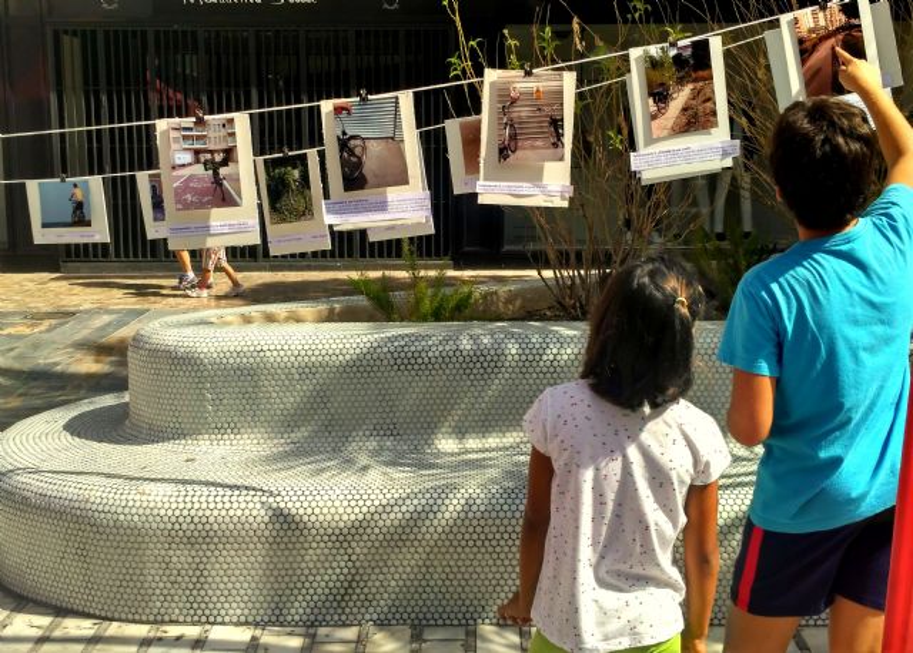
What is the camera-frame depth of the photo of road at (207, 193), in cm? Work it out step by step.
Edges: (171, 187), (237, 187)
Actual size parallel to the image plane ≈ 29.3 cm
Size in the image = 237 − 171 = 66 px
Focal length ≈ 1180 px
Depth = focal length × actual size / size in the image = 1180 × 29.3 / 66 = 523.8 cm
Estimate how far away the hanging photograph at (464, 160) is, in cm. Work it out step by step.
Edges: (462, 117), (468, 194)
Actual size parallel to the image plane ≈ 33.6 cm
Size in the image = √((468 − 462)² + (194 − 117)²) = 77 px
Depth = focal length × actual size / size in the image = 1180 × 33.6 / 77 = 514.9 cm
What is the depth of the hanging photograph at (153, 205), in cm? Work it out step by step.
Edges: (147, 171), (156, 239)
Actual size parallel to the image plane ≈ 31.7 cm
Size in the image = √((156 − 147)² + (239 − 171)²) = 69 px
Depth = focal length × actual size / size in the image = 1180 × 31.7 / 69 = 542.1 cm
